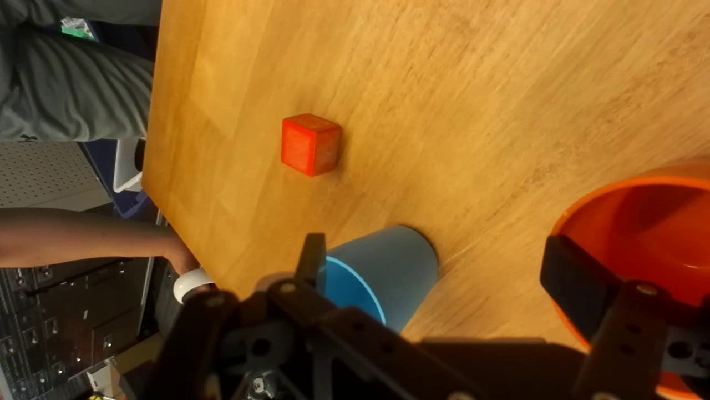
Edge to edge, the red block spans 5 cm.
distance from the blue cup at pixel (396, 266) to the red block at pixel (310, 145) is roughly 11 cm
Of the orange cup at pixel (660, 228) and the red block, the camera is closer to the orange cup.
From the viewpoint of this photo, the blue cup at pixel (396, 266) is 25 cm away.
